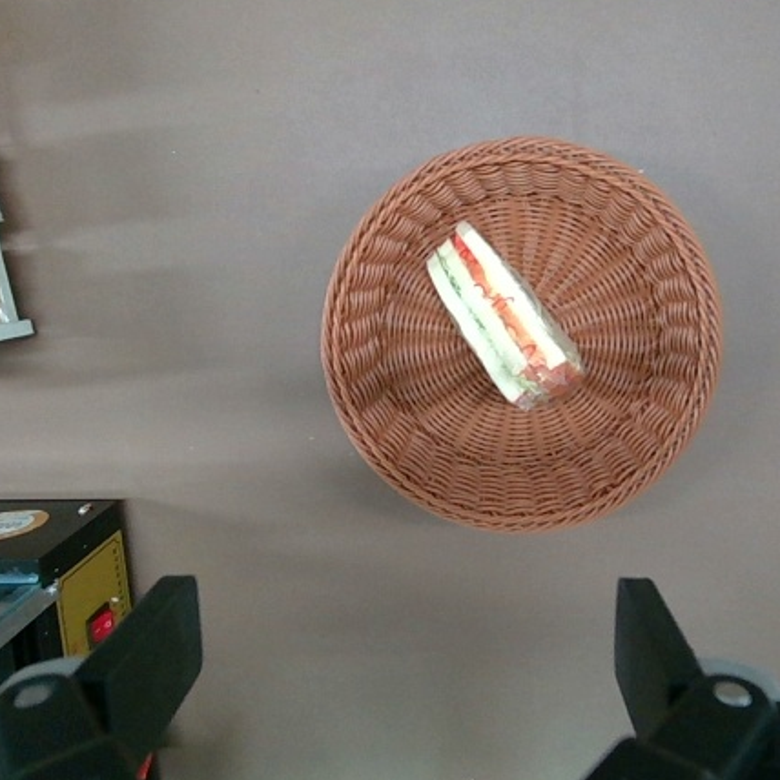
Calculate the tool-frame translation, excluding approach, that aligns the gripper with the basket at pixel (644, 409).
Shift 16 cm right and 5 cm down.
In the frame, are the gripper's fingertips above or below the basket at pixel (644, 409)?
The gripper's fingertips appear below the basket at pixel (644, 409) in the frame.
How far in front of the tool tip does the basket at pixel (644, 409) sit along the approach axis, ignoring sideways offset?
39 cm.
